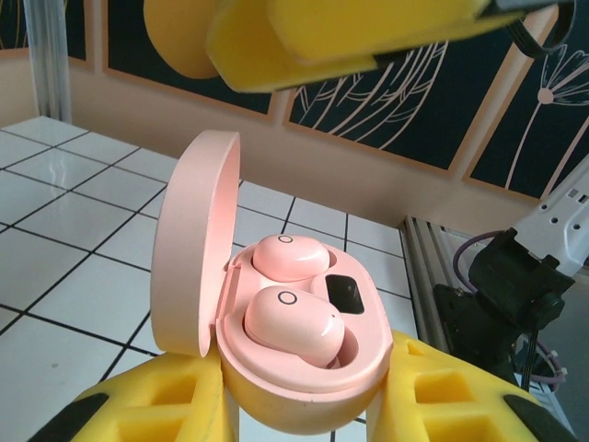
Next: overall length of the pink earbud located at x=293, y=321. ~0.8 inches
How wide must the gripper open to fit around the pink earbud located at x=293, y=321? ~0.5 inches
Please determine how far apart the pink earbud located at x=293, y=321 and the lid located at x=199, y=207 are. ~1.1 inches
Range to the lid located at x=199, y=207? ~2.5 inches
